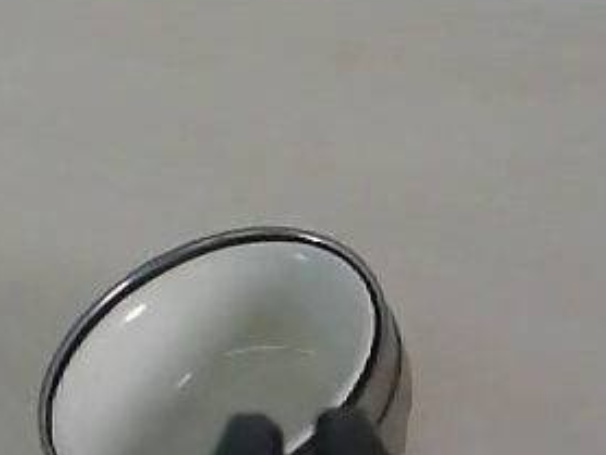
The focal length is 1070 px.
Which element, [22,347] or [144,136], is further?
[144,136]

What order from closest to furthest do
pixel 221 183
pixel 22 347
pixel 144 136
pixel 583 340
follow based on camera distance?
pixel 583 340
pixel 22 347
pixel 221 183
pixel 144 136

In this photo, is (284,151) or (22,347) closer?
(22,347)

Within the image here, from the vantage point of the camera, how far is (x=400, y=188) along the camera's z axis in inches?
23.37

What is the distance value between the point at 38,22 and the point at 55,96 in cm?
14.9

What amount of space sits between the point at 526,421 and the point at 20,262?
1.114 ft

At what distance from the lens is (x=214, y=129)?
0.703 metres

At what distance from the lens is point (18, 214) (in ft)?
2.289

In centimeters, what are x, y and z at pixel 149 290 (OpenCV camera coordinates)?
(-6.6, 2.7, 46.3)

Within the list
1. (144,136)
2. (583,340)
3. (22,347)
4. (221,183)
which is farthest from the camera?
(144,136)

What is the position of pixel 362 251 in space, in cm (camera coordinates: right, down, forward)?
(3.1, 1.3, 56.4)

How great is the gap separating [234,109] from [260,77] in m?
0.038

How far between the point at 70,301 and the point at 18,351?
4.0 cm

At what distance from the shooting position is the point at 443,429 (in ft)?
1.503

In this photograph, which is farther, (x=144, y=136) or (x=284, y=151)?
(x=144, y=136)

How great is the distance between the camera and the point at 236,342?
0.476 meters

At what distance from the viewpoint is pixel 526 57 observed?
0.653m

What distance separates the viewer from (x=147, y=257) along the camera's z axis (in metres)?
0.618

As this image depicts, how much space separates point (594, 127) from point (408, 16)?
20.0 cm

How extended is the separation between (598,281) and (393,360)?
146 millimetres

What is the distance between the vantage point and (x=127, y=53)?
83.2 centimetres

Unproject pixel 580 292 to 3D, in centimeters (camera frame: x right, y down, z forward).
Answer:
(12.7, 3.0, 49.3)

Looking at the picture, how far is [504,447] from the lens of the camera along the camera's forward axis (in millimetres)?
441
